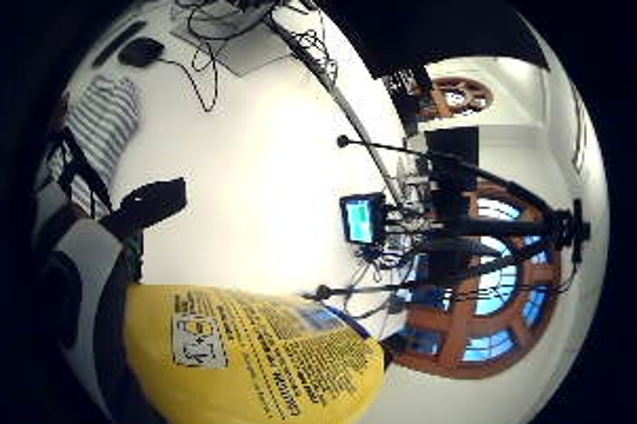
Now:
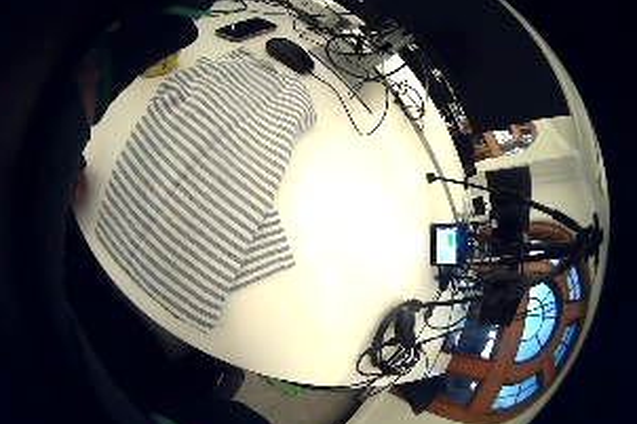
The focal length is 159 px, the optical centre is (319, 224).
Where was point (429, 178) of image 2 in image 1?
[340, 142]
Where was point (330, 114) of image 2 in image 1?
[173, 101]
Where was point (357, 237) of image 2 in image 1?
[208, 240]
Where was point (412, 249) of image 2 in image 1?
[309, 233]
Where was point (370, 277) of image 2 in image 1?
[239, 279]
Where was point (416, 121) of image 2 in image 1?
[329, 75]
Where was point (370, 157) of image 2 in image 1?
[225, 134]
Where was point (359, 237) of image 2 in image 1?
[211, 240]
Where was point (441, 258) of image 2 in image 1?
[355, 234]
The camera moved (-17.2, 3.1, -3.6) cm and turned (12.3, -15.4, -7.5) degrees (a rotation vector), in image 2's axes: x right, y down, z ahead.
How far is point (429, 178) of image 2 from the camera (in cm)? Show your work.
Match in image 1: (340, 142)
Lens distortion: too large to triangulate
Depth by eye ~ 45.2 cm
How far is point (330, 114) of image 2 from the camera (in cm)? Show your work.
Match in image 1: (173, 101)
Lens distortion: too large to triangulate
Depth by eye ~ 25.6 cm
